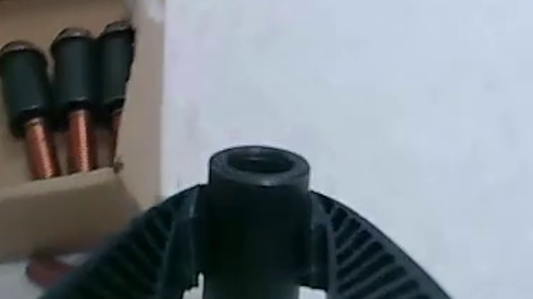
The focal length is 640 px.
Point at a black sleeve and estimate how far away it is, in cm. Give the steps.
Position in the image: (255, 254)
Edges: (203, 251), (312, 251)
Size in pixels = 312 - 203 = 109 px
Real size ≈ 2.1 cm
Depth = focal length · real size / size in pixels = 640 · 2.1 / 109 = 12.3 cm
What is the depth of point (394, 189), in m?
0.201
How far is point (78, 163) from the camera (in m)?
0.219
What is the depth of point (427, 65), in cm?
23.0
